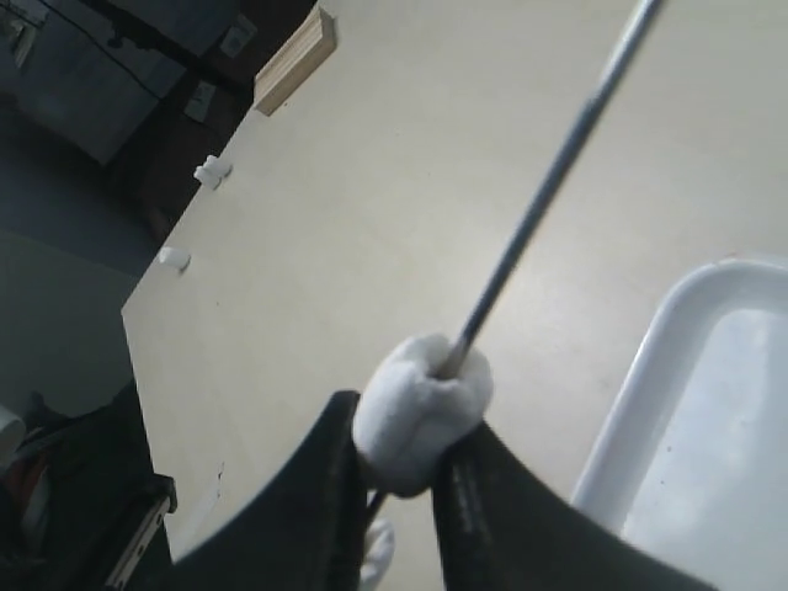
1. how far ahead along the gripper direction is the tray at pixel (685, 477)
3.1 in or so.
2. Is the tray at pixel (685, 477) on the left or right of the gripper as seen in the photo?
Right.
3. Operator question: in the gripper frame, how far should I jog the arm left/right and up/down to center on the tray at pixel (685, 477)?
Go 4.1 in right and 2.9 in down.
